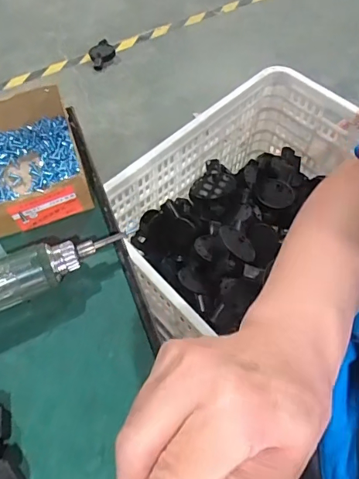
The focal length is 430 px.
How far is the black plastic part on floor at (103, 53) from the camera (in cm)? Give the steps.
Edges: (92, 63), (114, 46)
True span ≈ 12.1 cm
Apparent span = sqrt((114 - 92)^2 + (63 - 46)^2) = 28 px
Distance from the camera = focal length * true span / apparent span = 430 * 12.1 / 28 = 185.8 cm
